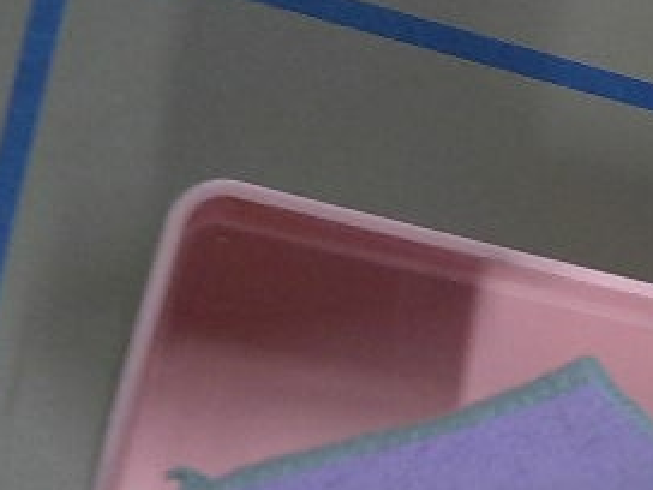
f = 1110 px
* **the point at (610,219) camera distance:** 0.415 m
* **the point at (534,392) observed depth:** 0.215 m
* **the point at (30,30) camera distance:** 0.377 m
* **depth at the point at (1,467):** 0.380 m
